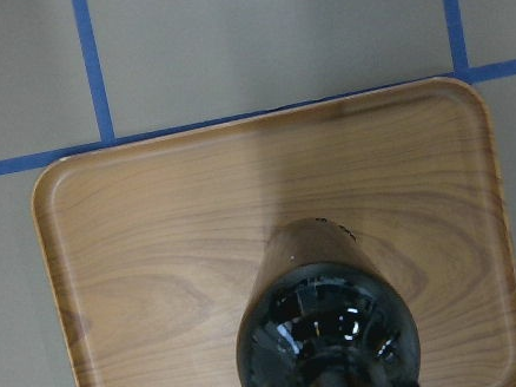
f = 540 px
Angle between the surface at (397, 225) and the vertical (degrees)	90
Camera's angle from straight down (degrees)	7
